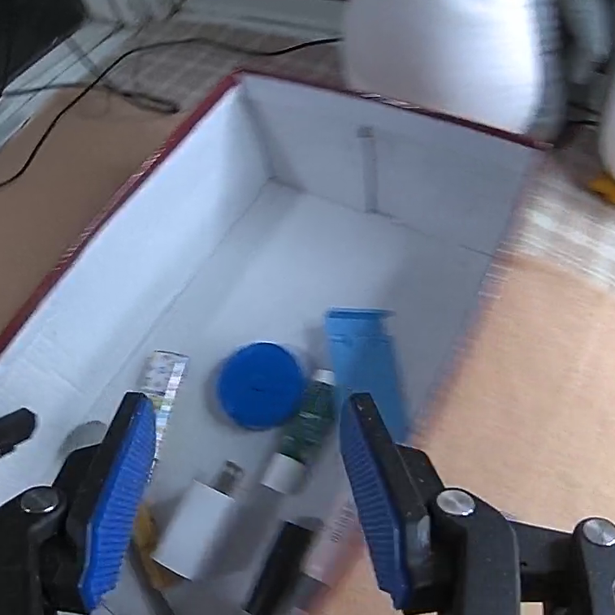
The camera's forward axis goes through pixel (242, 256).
Q1. Identify the blue disc and give its position relative to the camera as x, y, z in millimetres, using the axes x right, y down, z forward.
A1. [7, 60, 273]

